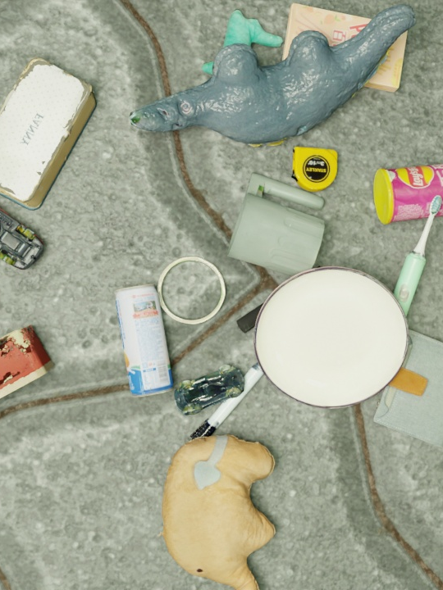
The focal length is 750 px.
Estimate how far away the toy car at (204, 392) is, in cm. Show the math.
Opposite edges: (175, 402), (243, 375)
True size ≈ 9.2 cm
Size in the image = √((243 - 175)² + (402 - 375)²) = 73 px
Depth = focal length × true size / size in the image = 750 × 9.2 / 73 = 94.5 cm
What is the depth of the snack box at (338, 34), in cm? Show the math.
Opposite edges: (285, 35), (403, 61)
True size ≈ 15.9 cm
Size in the image = √((403 - 285)² + (61 - 35)²) = 121 px
Depth = focal length × true size / size in the image = 750 × 15.9 / 121 = 98.6 cm
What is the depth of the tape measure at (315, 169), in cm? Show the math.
Opposite edges: (292, 168), (337, 168)
True size ≈ 5.9 cm
Size in the image = 337 - 292 = 45 px
Depth = focal length × true size / size in the image = 750 × 5.9 / 45 = 98.3 cm
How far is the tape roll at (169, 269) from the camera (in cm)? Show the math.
Opposite edges: (156, 290), (226, 290)
True size ≈ 8.9 cm
Size in the image = 226 - 156 = 70 px
Depth = focal length × true size / size in the image = 750 × 8.9 / 70 = 95.4 cm
